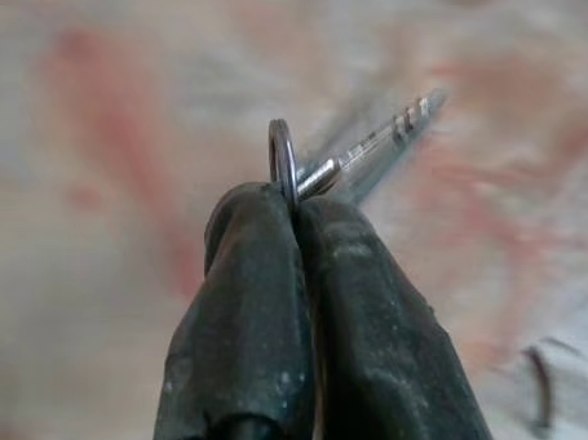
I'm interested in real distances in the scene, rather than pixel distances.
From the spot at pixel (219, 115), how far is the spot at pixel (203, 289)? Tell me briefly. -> approx 171 mm
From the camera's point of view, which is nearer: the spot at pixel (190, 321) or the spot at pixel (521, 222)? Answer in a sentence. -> The nearer one is the spot at pixel (190, 321).
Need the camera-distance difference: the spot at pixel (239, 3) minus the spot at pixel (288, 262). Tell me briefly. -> 138 mm more distance.
